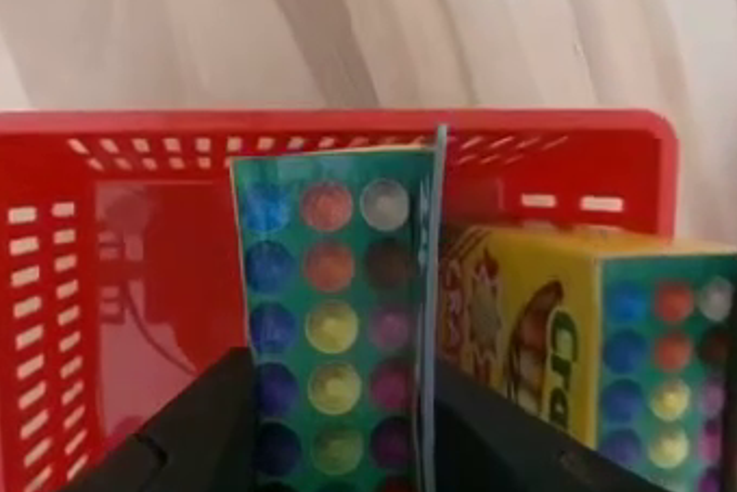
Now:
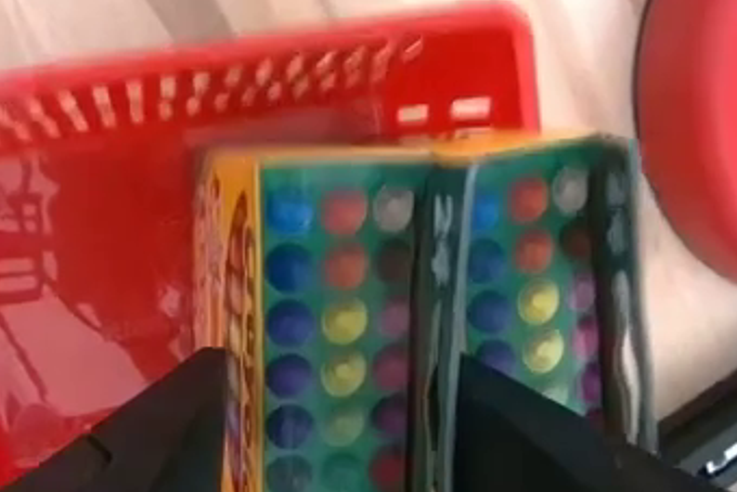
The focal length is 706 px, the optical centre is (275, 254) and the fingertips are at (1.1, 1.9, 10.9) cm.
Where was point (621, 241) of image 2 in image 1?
out of view
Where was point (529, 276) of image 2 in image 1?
[666, 373]
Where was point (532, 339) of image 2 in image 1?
[658, 434]
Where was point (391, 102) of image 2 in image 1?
[516, 187]
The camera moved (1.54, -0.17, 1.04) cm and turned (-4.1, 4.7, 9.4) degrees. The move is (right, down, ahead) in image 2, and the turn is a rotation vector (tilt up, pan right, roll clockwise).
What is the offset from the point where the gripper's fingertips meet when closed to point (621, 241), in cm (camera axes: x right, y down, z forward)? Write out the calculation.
In image 1: out of view, so can't triangulate
Depth ≈ 10.0 cm
Right of the camera = (x − centre x) × depth ÷ focal length = (621 − 275) × 10.0 ÷ 706 = 4.9 cm
Down from the camera = (y − centre y) × depth ÷ focal length = (241 − 254) × 10.0 ÷ 706 = -0.2 cm
Offset = (right, down, depth) − fingertips = (4.9, -0.2, 10.0) − (1.1, 1.9, 10.9) = (3.8, -2.1, -0.9) cm
Would closing now pinch that exact spot? no
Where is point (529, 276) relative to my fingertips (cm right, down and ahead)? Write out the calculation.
In image 1: (666, 373)
Lens distortion: small
Corrected for the turn = (666, 373) rotated by (4.1, -4.7, -9.4) degrees = (601, 260)
Shift in x = 601 − 529 = 72 px
Pixels from centre = 601 − 275 = 326 px
Depth = (focal length × move right − pixels from centre × move ahead) ÷ shift = (706 × 1.54 − 326 × 1.04) ÷ 72 = (1087.24 − 339.04) ÷ 72 = 748.2 ÷ 72 = 10.4 cm
Right of the camera = (x − centre x) × depth ÷ focal length = (529 − 275) × 10.4 ÷ 706 = 3.7 cm
Down from the camera = (y − centre y) × depth ÷ focal length = (276 − 254) × 10.4 ÷ 706 = 0.3 cm
Offset = (right, down, depth) − fingertips = (3.7, 0.3, 10.4) − (1.1, 1.9, 10.9) = (2.6, -1.6, -0.5) cm
Would closing now pinch that exact spot? maybe
